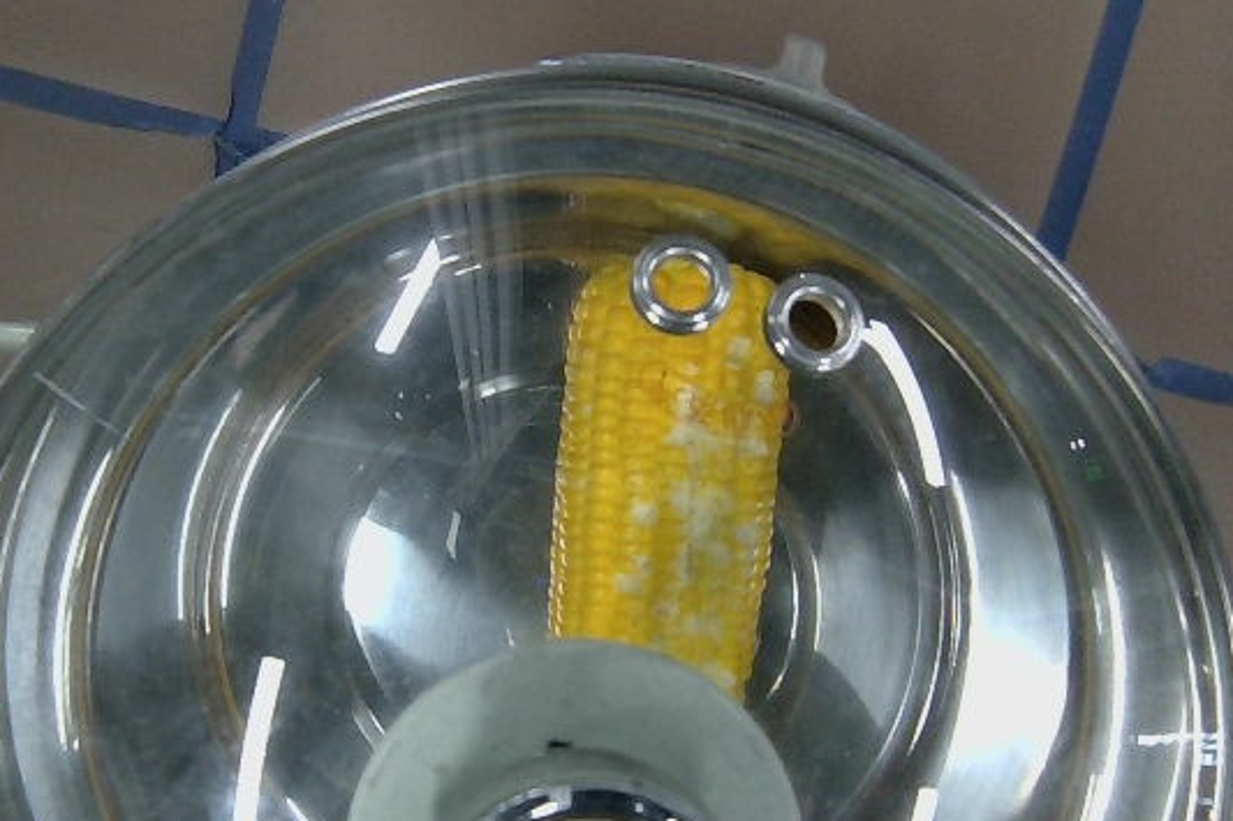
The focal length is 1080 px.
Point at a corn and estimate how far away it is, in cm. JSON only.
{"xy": [669, 496], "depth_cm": 23.2}
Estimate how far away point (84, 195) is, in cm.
32.5
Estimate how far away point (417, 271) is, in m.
0.232
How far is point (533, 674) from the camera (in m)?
0.164
